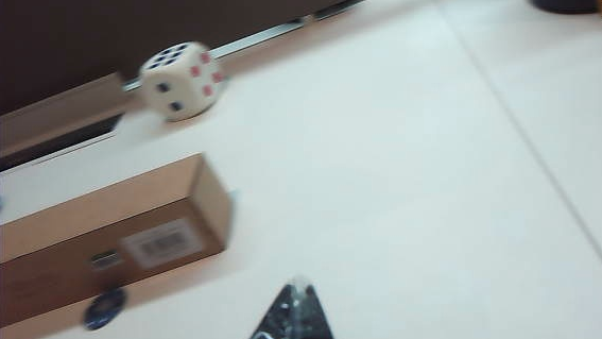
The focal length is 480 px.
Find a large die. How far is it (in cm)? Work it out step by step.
Location: (181, 79)
Endpoints: (144, 100), (216, 64)
Apparent size = √((216 - 144)² + (100 - 64)²) = 80 px
Real size ≈ 10.9 cm
Depth = focal length · real size / apparent size = 480 · 10.9 / 80 = 65.4 cm
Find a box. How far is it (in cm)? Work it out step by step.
Location: (138, 227)
Endpoints: (89, 194), (122, 285)
Apparent size = √((122 - 89)² + (285 - 194)²) = 97 px
Real size ≈ 8.8 cm
Depth = focal length · real size / apparent size = 480 · 8.8 / 97 = 43.5 cm
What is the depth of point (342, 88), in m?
0.593
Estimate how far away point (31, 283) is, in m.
0.426
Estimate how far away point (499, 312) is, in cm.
29.7
